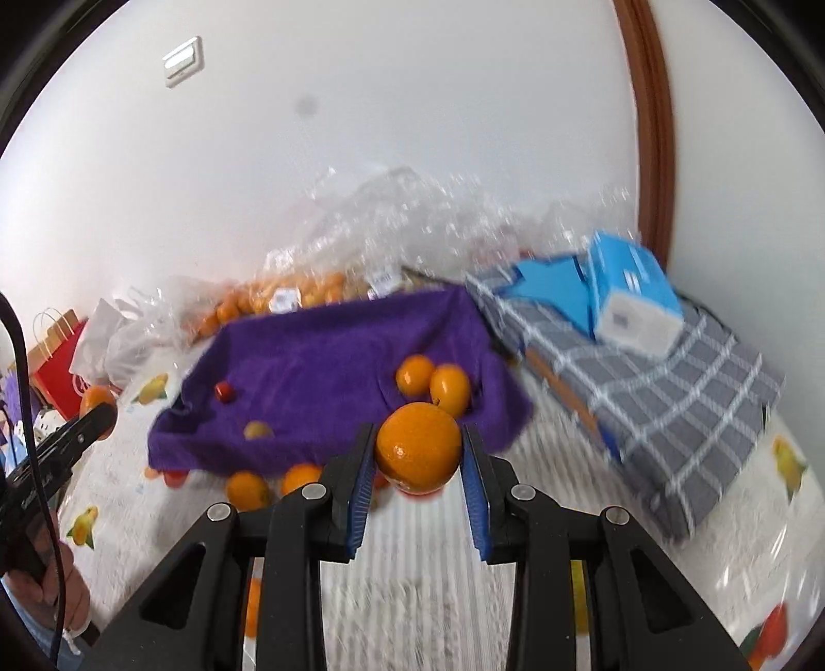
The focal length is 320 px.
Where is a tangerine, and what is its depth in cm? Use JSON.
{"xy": [419, 438], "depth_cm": 10.2}
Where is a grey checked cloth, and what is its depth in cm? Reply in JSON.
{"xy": [683, 420], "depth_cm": 18.4}
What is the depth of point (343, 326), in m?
0.377
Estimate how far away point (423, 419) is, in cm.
10.7
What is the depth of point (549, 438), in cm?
22.5
